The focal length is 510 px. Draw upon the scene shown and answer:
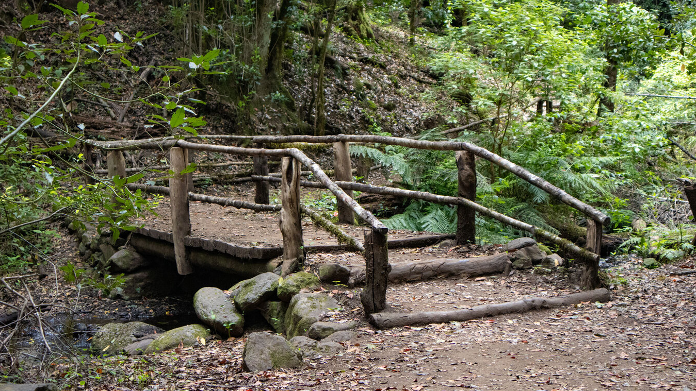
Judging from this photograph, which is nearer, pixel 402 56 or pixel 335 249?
pixel 335 249

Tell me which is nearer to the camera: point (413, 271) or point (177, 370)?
point (177, 370)

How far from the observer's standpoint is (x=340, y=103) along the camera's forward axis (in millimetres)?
13556

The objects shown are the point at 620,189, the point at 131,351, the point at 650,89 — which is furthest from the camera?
the point at 650,89

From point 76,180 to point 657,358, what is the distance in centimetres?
846

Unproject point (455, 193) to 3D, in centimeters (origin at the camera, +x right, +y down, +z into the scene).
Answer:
(166, -3, 788)

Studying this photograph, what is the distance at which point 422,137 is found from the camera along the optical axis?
929 cm

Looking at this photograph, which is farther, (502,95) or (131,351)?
(502,95)

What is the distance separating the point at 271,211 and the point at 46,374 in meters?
4.01

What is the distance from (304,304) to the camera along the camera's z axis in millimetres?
4278

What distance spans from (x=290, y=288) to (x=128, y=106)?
8232 mm

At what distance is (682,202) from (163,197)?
28.1ft

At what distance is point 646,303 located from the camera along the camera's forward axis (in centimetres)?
430

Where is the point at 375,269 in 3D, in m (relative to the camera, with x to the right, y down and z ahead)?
(0.21, 0.56, 3.85)

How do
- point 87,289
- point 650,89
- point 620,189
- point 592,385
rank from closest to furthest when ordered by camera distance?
point 592,385 < point 87,289 < point 620,189 < point 650,89

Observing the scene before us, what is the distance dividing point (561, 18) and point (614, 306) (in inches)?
255

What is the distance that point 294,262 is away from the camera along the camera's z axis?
4975 millimetres

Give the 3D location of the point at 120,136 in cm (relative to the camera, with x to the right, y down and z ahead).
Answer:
(-422, -110, 955)

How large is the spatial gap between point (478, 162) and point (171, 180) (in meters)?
5.13

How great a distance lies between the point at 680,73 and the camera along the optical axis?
36.7 feet

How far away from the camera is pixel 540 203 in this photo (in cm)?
800

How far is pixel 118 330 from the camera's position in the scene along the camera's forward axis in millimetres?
5374

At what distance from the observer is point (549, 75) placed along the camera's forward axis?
8300 millimetres
